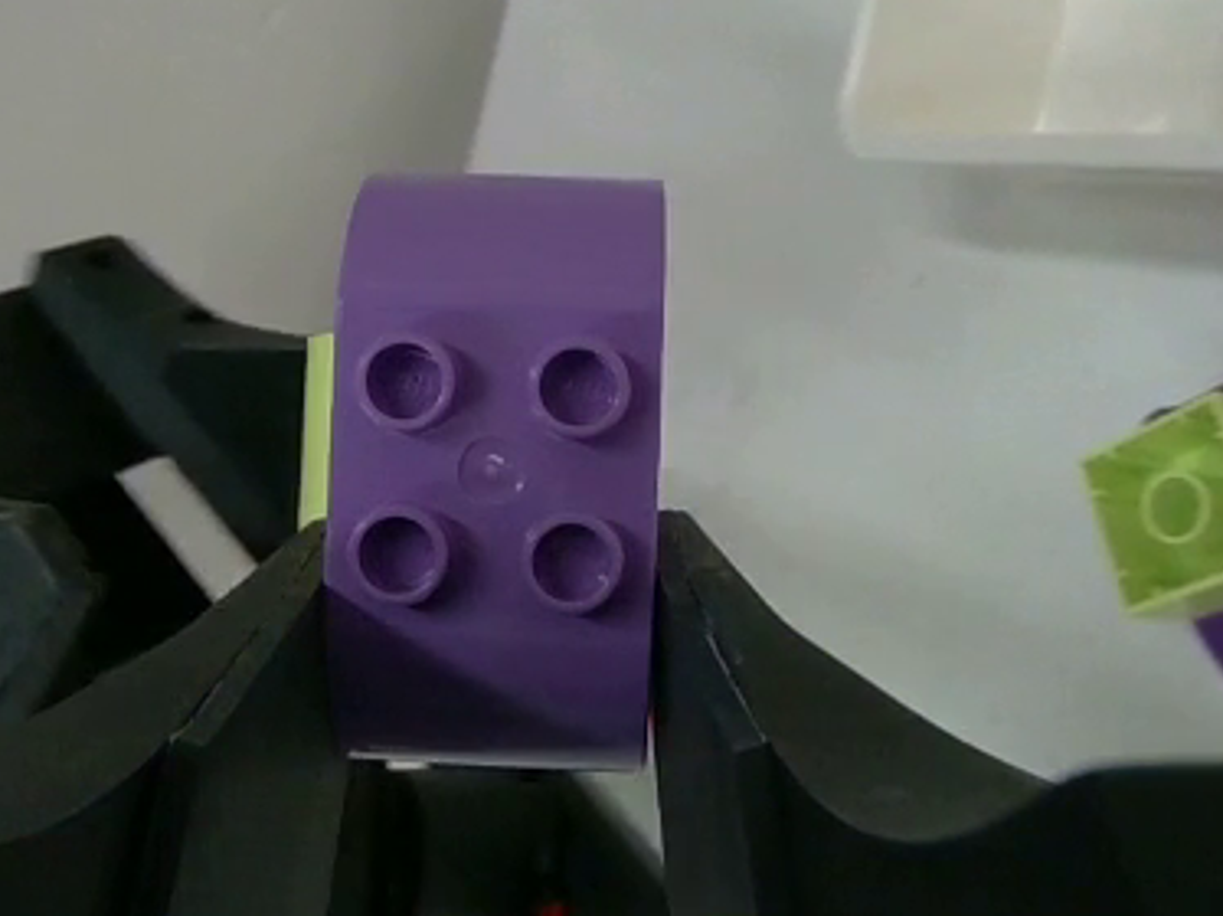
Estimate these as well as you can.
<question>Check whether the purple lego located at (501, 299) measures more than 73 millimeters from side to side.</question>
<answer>no</answer>
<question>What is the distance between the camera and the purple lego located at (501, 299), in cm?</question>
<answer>12.3 centimeters</answer>
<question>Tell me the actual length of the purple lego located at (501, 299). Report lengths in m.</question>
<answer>0.058 meters</answer>
